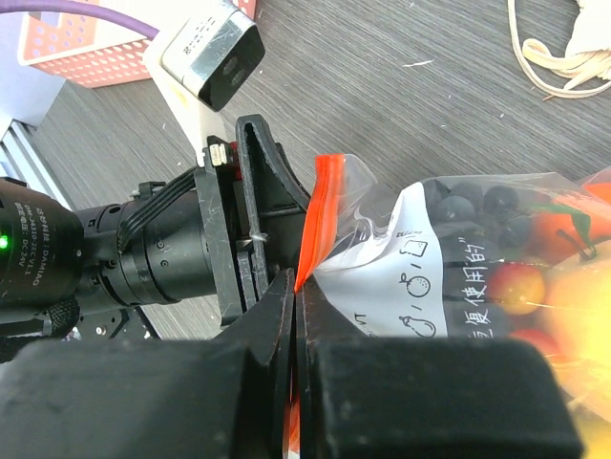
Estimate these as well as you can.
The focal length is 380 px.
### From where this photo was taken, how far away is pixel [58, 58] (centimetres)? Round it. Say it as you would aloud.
forty-two centimetres

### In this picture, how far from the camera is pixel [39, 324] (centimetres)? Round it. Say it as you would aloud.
seventeen centimetres

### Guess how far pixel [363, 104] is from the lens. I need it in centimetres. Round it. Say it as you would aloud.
thirty-three centimetres

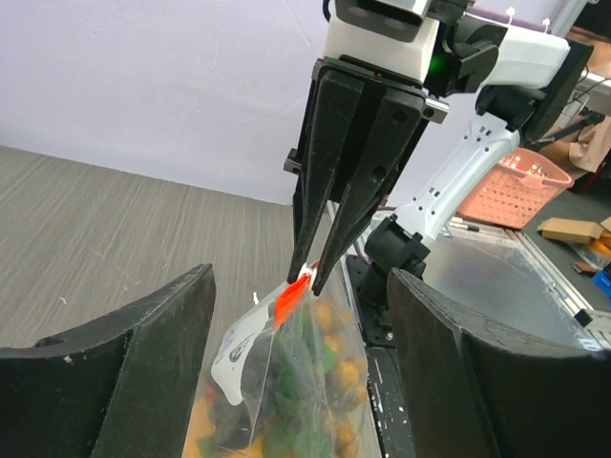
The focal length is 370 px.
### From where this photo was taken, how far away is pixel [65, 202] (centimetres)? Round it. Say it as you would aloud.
sixty centimetres

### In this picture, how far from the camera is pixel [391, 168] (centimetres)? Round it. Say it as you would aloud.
twenty-one centimetres

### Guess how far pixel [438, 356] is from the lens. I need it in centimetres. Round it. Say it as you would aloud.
nine centimetres

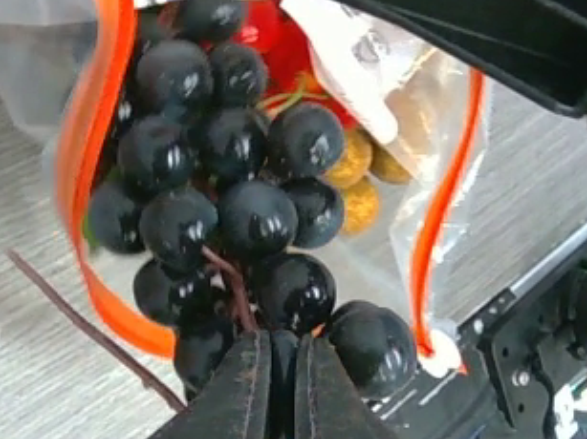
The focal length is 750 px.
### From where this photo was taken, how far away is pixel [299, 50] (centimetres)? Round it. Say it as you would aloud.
twenty-two centimetres

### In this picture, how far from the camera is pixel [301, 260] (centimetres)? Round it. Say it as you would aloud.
sixteen centimetres

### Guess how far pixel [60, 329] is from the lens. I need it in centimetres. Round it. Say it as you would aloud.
twenty-eight centimetres

